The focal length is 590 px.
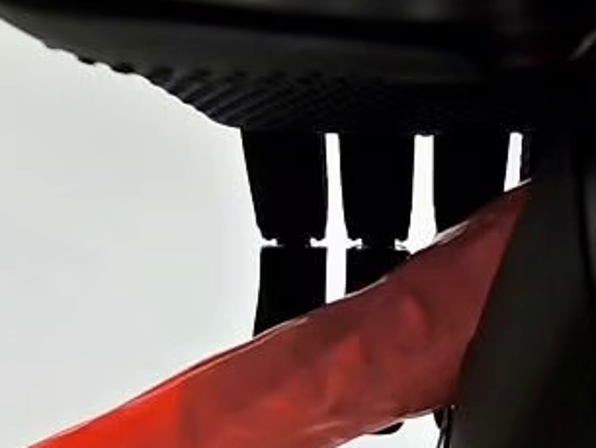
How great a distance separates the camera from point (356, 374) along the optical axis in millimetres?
85

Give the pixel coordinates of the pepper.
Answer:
(215,421)

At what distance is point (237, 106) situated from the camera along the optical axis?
8.4 centimetres

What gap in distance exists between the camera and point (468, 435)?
0.07m

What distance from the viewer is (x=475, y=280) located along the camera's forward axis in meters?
0.08

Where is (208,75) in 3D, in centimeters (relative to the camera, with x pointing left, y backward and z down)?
(0.9, -6.7, -1.5)

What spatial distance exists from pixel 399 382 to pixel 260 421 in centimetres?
2.3

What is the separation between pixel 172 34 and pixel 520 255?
0.04 metres

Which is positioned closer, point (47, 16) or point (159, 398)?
point (47, 16)

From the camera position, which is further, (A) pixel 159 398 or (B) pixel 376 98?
(A) pixel 159 398

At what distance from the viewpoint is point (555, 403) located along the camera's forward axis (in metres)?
0.06

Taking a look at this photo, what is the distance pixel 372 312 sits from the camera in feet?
0.28

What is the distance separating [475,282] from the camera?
0.08 m

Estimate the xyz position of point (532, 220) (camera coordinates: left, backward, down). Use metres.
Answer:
(-0.025, -0.060, -0.001)

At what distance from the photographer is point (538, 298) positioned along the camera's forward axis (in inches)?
2.29

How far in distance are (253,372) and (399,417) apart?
0.95 inches

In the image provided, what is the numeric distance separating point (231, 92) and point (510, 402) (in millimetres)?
50
